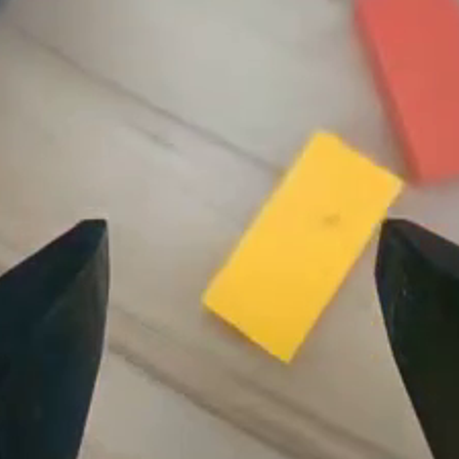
From the camera's view, compared with the red block at x=437, y=74, is the yellow block at x=306, y=244 right or left?
left
width of the yellow block at x=306, y=244 less than 17 mm?
Nope
As seen in the frame, should the yellow block at x=306, y=244 be carried up or down to reach the red block at x=437, y=74?
up
